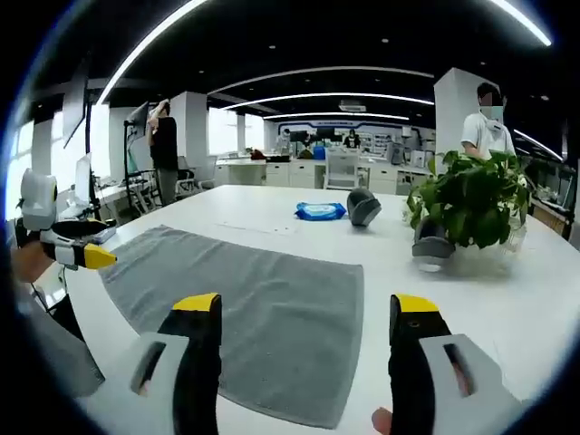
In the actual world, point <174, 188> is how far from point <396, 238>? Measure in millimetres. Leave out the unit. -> 2524
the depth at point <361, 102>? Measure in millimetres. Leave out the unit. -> 5217
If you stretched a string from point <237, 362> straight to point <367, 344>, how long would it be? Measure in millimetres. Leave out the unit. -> 177
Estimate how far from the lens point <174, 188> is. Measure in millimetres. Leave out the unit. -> 2100
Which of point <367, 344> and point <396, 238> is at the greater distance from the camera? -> point <396, 238>
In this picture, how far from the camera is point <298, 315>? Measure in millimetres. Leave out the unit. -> 271
